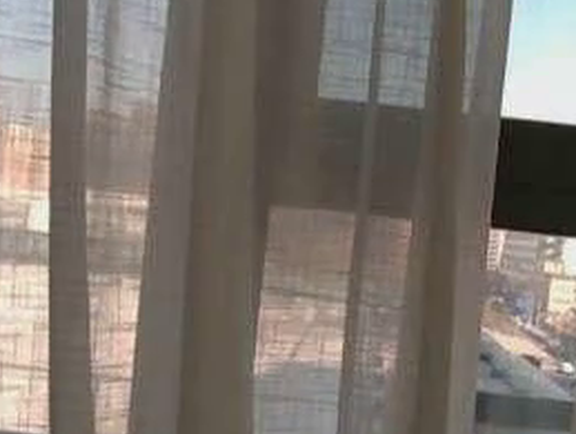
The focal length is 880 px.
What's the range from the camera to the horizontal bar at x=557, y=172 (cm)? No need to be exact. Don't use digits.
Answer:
One hundred thirty-four centimetres
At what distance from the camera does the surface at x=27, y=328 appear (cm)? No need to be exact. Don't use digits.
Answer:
One hundred forty-three centimetres
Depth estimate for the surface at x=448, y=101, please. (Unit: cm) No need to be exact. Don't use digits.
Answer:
One hundred nineteen centimetres
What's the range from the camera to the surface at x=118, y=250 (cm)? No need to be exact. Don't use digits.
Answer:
One hundred thirty-eight centimetres
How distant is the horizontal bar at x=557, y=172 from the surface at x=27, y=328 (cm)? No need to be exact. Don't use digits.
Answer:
Eighty-eight centimetres
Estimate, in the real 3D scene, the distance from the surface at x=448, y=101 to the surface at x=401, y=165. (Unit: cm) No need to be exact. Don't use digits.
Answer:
Twelve centimetres
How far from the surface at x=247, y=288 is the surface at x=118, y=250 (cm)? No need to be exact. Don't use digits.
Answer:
Twenty-two centimetres
